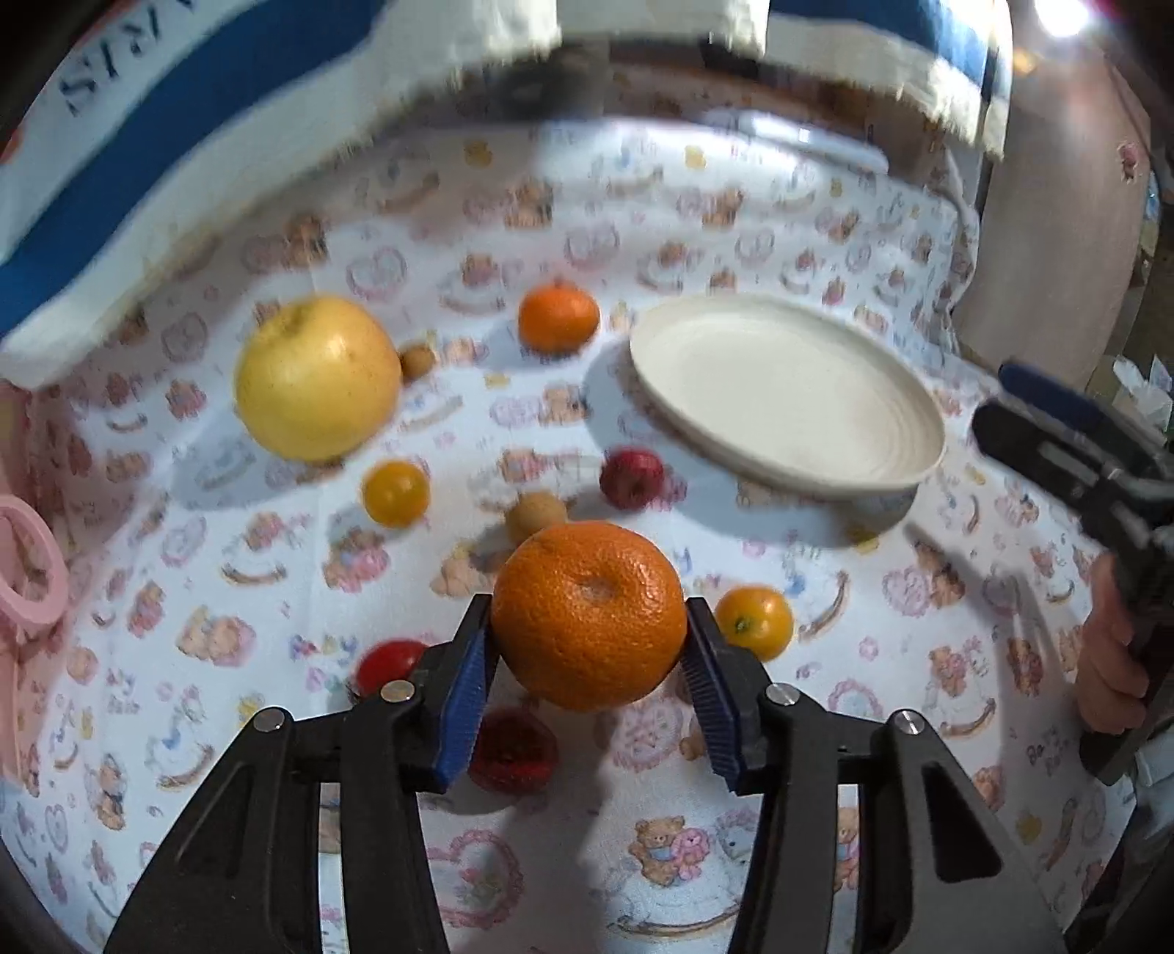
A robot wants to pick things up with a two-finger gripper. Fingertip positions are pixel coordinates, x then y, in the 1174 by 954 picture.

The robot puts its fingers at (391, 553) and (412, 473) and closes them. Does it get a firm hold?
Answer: Yes

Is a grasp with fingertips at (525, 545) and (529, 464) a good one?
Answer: No

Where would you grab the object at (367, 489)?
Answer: [[336, 514], [477, 500]]

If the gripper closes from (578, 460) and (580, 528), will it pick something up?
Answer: No

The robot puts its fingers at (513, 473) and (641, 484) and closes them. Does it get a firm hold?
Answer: No

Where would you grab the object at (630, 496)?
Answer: [[564, 488], [696, 500]]

